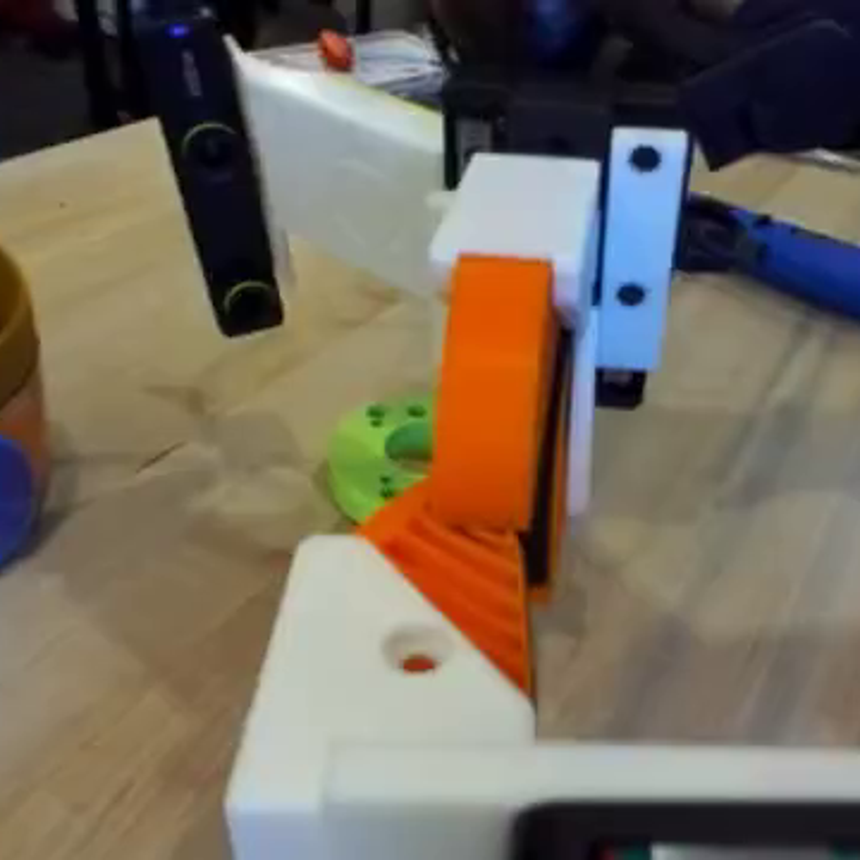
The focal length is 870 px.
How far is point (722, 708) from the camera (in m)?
0.340
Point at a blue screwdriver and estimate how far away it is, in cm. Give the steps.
Pixel: (806, 263)
Endpoints: (802, 296), (821, 235)
Span in pixels = √((821 − 802)² + (296 − 235)²) = 64 px
Real span ≈ 4.3 cm
Depth = focal length × real span / span in pixels = 870 × 4.3 / 64 = 58.5 cm
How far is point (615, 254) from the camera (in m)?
0.226
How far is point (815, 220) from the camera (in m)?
0.744
